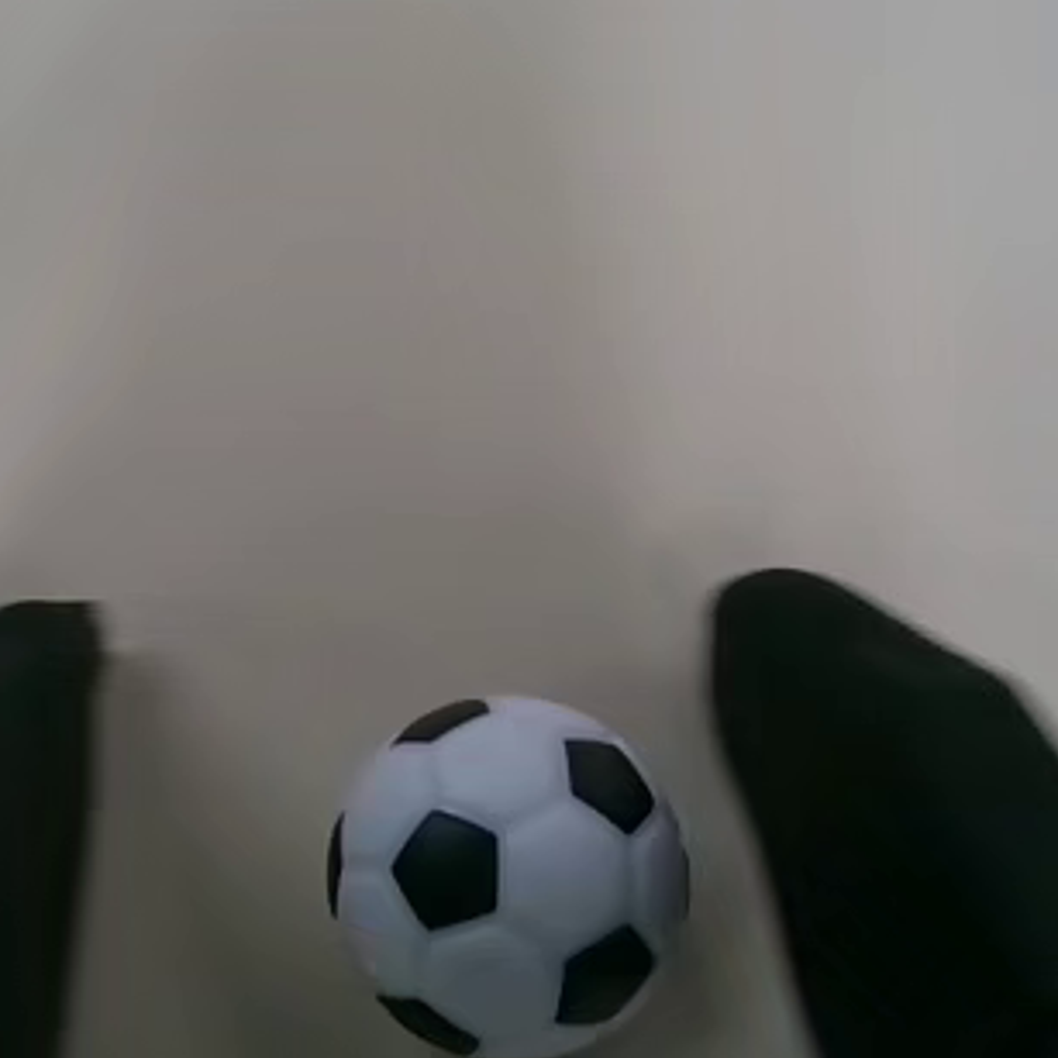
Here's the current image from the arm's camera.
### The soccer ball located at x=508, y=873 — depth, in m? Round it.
Its depth is about 0.08 metres.

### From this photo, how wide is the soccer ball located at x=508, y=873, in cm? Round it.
It's about 2 centimetres across.

